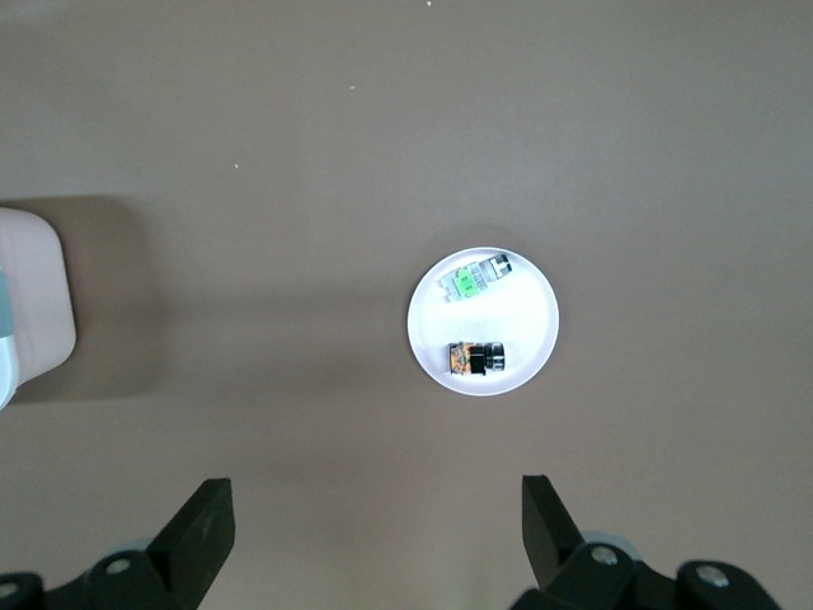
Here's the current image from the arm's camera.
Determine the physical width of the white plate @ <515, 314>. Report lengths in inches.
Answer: About 7.2 inches, judging by the image.
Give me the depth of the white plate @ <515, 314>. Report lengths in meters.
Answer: 0.614 meters, roughly.
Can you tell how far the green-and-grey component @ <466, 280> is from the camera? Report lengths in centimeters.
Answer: Close to 58.0 centimeters.
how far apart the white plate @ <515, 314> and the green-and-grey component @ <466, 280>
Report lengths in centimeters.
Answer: My estimate is 8.3 centimeters.
